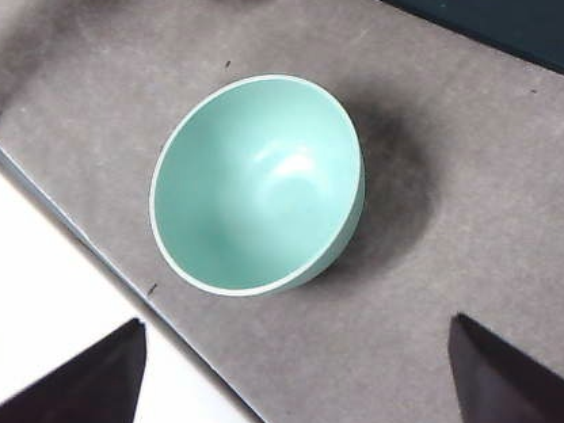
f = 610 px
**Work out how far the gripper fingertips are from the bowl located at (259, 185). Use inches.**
Roughly 9.7 in

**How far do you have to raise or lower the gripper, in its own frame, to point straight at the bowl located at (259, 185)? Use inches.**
Down: 2.3 in

